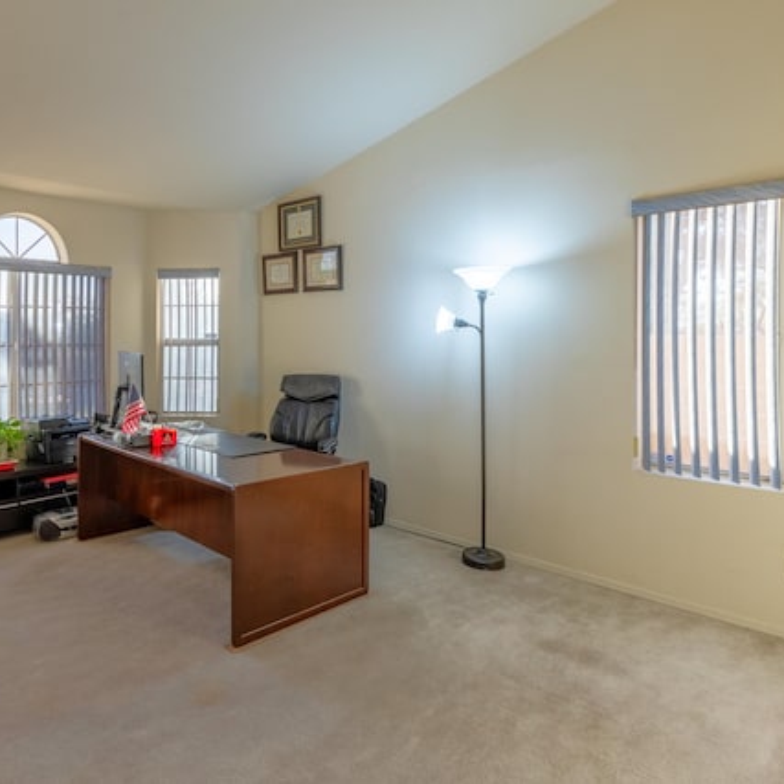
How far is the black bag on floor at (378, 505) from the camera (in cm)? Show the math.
Opposite edges: (376, 478), (376, 527)
Physical span ≈ 32.5 cm
Apparent span = 527 - 478 = 49 px
Focal length ≈ 590 px
Distance from the camera = focal length × physical span / apparent span = 590 × 32.5 / 49 = 391.3 cm
